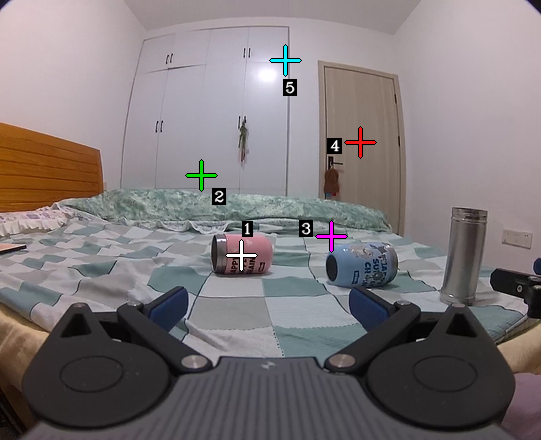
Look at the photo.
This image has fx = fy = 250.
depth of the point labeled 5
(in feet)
7.2 ft
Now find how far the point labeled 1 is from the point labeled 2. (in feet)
6.5 ft
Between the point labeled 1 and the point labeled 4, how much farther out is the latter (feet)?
5.9 ft
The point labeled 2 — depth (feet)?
7.5 ft
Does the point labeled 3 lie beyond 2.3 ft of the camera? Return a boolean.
true
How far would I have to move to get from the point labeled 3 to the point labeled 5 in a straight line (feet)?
6.9 ft
